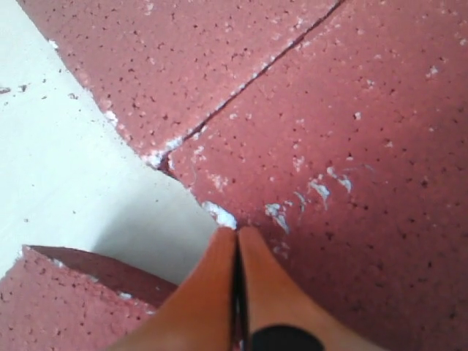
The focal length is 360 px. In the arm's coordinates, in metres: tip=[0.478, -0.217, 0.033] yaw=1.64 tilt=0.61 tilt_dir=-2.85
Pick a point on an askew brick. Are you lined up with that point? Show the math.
Askew brick: at (51, 306)
Going straight down, the gripper lands at: (239, 254)
Error right in the image ≈ -0.070 m
Error up in the image ≈ -0.019 m
Image right, in the arm's axes = (cos(yaw), sin(yaw)) = (cos(1.64), sin(1.64)) = (-0.069, 0.998)
Image up, in the arm's axes = (-sin(yaw), cos(yaw)) = (-0.998, -0.069)
Move = error right * image right + error up * image up = -0.070 * (-0.069, 0.998) + (-0.019) * (-0.998, -0.069) = (0.024, -0.069) m
Target = tip + move = (0.478, -0.217) + (0.024, -0.069) = (0.502, -0.286) m
Length of the move = sqrt(0.024^2 + (-0.069)^2) = 0.073 m
Lined up (within 0.02 m)? 0.073 >= 0.02, so no
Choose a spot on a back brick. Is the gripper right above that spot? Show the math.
Back brick: at (183, 59)
Going straight down, the gripper lands at: (239, 254)
Error right in the image ≈ -0.025 m
Error up in the image ≈ 0.077 m
Image right, in the arm's axes = (cos(yaw), sin(yaw)) = (cos(1.64), sin(1.64)) = (-0.069, 0.998)
Image up, in the arm's axes = (-sin(yaw), cos(yaw)) = (-0.998, -0.069)
Move = error right * image right + error up * image up = -0.025 * (-0.069, 0.998) + 0.077 * (-0.998, -0.069) = (-0.075, -0.030) m
Target = tip + move = (0.478, -0.217) + (-0.075, -0.030) = (0.403, -0.247) m
Length of the move = sqrt((-0.075)^2 + (-0.030)^2) = 0.081 m
Lined up (within 0.02 m)? 0.081 >= 0.02, so no
